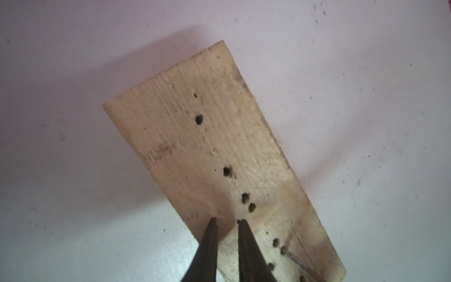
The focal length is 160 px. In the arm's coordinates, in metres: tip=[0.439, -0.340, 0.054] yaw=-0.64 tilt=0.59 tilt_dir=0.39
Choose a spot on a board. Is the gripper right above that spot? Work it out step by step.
Board: pixel (207, 146)
Going straight down, the gripper lands at: (223, 222)
Gap right in the picture ≈ -0.010 m
Gap up in the picture ≈ 0.046 m
Picture right, in the arm's axes = (cos(yaw), sin(yaw)) = (cos(-0.64), sin(-0.64)) = (0.802, -0.597)
Picture up, in the arm's axes = (-sin(yaw), cos(yaw)) = (0.597, 0.802)
Move = gap right × picture right + gap up × picture up = -0.010 × (0.802, -0.597) + 0.046 × (0.597, 0.802) = (0.019, 0.043) m
Target = tip + move = (0.439, -0.340) + (0.019, 0.043) = (0.458, -0.297) m
Distance to move = √(0.019² + 0.043²) = 0.047 m
Lined up (within 0.02 m)? 0.047 ≥ 0.02, so no
